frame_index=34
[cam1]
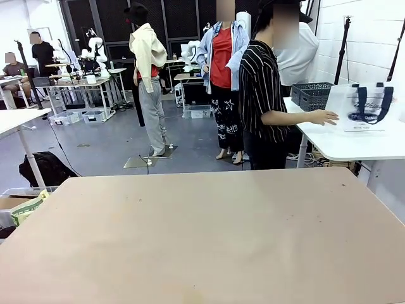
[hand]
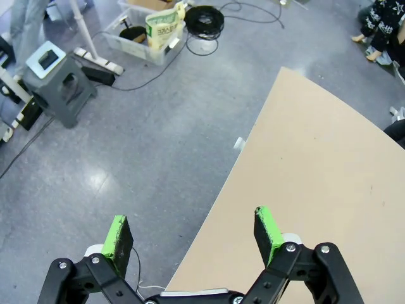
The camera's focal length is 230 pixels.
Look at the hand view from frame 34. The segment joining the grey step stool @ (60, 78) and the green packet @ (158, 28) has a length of 2.4 feet.
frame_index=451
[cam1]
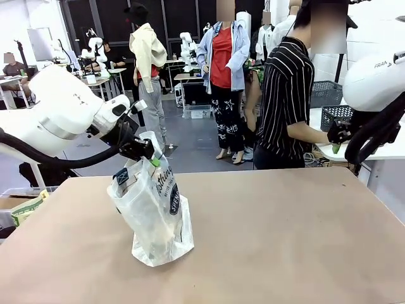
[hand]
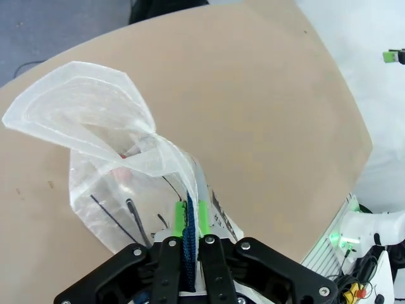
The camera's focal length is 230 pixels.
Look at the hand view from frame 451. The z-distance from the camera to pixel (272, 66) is 1.6 feet.
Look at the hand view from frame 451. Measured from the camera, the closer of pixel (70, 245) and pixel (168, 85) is pixel (70, 245).
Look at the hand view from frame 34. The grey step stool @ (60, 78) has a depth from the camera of 3.9 feet.
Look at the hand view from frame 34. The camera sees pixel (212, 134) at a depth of 4.9 feet.
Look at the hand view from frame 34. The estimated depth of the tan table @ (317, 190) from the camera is 1.4 feet.
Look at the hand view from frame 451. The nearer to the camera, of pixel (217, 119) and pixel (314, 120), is pixel (217, 119).
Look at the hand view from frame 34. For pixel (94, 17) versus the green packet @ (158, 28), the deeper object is pixel (94, 17).
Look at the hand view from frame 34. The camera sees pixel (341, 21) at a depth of 6.6 feet.
